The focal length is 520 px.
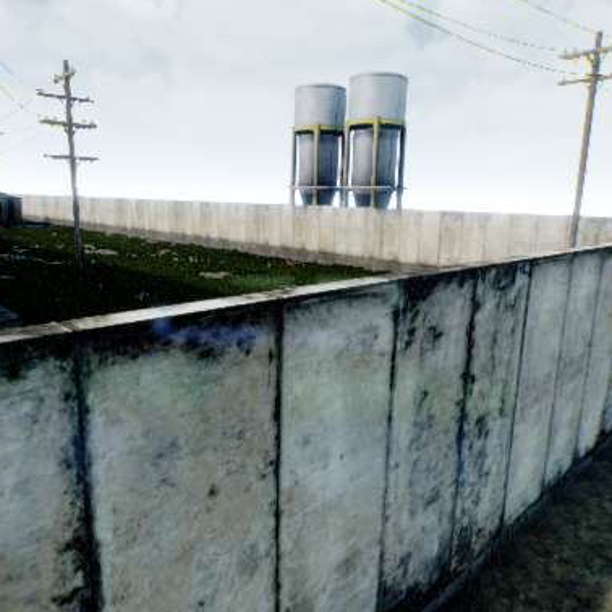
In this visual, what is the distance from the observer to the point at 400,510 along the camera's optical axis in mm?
4607

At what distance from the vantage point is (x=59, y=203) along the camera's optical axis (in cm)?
6369

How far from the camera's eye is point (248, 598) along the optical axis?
3399 mm

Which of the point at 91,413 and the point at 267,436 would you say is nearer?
the point at 91,413

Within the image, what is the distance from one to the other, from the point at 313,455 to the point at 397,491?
1284 millimetres

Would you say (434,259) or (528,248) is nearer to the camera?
(528,248)

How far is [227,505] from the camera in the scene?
10.3 ft

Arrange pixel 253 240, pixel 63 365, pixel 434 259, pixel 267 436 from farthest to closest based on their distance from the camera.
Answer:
pixel 253 240 > pixel 434 259 > pixel 267 436 > pixel 63 365

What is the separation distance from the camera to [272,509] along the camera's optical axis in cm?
342

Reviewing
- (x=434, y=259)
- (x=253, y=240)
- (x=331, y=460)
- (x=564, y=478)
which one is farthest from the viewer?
(x=253, y=240)

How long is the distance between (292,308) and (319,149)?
39.6 metres

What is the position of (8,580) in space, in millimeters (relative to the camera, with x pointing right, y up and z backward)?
(-1323, -1220, -2276)

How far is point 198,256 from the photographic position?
34.9 metres

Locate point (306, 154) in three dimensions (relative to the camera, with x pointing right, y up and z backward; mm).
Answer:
(31, 12049, -41195)

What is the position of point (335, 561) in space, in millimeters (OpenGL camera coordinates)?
(229, -1979, -4030)

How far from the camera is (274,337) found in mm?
3176

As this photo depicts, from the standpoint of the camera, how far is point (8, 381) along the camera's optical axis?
2.14 meters

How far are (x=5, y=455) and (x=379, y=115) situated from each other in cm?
3704

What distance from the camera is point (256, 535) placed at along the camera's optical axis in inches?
132

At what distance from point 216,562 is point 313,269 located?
26718mm

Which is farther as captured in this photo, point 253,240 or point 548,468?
point 253,240

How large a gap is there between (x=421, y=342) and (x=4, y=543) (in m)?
3.23

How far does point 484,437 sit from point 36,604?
4523 mm
